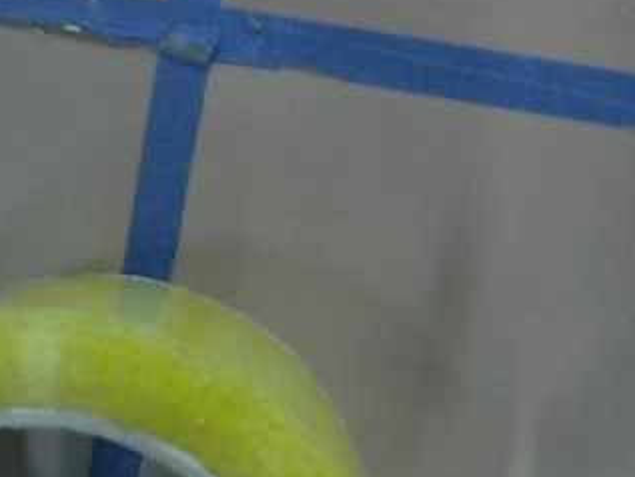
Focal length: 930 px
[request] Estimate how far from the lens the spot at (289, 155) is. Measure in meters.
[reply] 0.177 m
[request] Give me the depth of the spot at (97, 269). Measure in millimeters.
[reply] 177 mm
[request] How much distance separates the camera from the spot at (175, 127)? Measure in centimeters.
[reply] 17.6 cm
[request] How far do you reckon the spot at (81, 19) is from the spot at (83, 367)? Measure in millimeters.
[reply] 76 mm
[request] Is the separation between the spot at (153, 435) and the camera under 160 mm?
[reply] yes
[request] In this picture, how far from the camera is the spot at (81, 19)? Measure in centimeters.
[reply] 17.5 cm
